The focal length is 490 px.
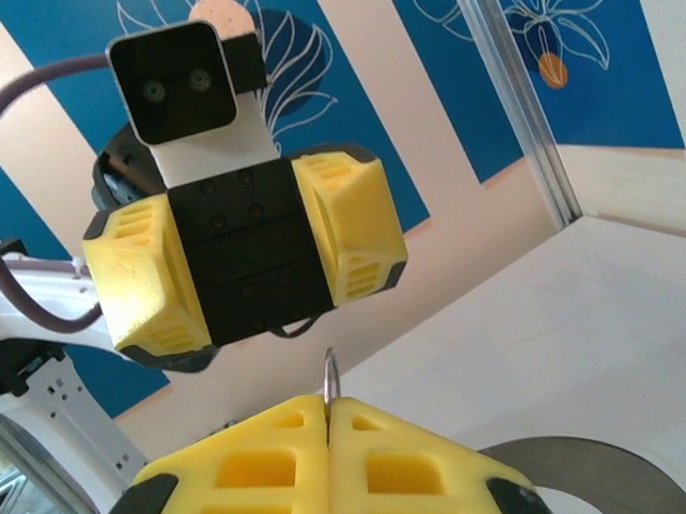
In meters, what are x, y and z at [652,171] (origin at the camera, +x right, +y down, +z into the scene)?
(0.439, -0.121, 0.703)

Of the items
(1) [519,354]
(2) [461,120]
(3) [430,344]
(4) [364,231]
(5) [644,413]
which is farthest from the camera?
(2) [461,120]

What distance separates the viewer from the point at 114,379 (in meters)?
0.806

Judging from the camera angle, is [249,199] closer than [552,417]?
Yes

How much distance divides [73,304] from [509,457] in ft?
1.486

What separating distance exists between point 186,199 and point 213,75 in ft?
0.162

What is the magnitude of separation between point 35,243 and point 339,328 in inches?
20.03

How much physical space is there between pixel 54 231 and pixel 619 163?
0.868 meters

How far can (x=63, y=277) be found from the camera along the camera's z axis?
355mm

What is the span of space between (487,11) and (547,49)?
4.73 inches

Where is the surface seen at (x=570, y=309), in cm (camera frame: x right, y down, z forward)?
(31.3, 7.2, 68.7)

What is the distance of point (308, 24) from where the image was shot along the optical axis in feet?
2.465

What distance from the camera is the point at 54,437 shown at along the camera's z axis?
0.459 m

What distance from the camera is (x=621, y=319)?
0.623 m

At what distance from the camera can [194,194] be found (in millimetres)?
192

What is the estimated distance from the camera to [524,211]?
923mm

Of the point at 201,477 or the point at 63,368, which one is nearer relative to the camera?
the point at 201,477

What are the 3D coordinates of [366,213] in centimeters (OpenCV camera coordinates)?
(0.7, -1.3, 14.1)

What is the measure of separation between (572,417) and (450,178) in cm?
45.7

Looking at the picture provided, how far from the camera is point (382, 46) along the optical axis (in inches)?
30.97

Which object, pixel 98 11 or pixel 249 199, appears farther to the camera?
pixel 98 11

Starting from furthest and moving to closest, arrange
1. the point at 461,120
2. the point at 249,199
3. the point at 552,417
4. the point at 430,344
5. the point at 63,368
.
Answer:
the point at 461,120
the point at 430,344
the point at 552,417
the point at 63,368
the point at 249,199

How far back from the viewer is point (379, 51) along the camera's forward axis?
787 mm
